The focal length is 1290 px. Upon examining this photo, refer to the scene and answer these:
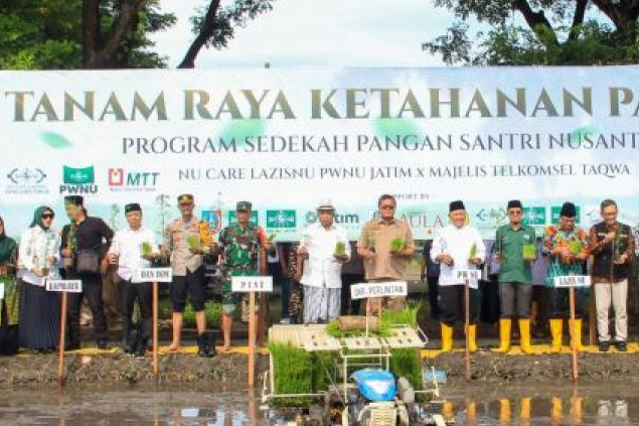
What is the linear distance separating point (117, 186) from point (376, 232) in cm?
360

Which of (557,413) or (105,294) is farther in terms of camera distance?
(105,294)

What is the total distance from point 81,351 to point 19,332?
880 millimetres

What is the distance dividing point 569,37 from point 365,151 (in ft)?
17.4

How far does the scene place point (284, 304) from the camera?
706 inches

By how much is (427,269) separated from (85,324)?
18.5 feet

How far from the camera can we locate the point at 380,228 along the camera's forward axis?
624 inches

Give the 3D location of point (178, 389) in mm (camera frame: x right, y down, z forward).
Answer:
(-1611, 2020, 14930)

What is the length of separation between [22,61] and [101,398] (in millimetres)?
6171

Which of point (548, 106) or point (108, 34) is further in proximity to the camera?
point (108, 34)

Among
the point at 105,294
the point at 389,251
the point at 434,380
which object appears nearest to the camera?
the point at 434,380

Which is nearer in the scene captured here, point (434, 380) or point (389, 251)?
point (434, 380)

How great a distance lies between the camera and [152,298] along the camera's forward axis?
16102 mm

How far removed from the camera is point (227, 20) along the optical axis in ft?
87.1

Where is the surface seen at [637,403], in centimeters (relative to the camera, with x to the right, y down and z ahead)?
(326, 195, 1310)

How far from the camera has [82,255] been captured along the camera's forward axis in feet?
53.8

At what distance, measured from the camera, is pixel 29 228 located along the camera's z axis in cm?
1630

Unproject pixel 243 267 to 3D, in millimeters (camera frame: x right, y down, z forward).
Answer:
(-916, 654, 15623)

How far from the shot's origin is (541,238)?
54.1ft

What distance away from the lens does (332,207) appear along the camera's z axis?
52.7 feet

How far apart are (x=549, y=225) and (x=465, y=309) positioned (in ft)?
6.37

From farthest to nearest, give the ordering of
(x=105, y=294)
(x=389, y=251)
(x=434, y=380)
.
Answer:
(x=105, y=294)
(x=389, y=251)
(x=434, y=380)

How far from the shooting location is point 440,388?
47.0 ft
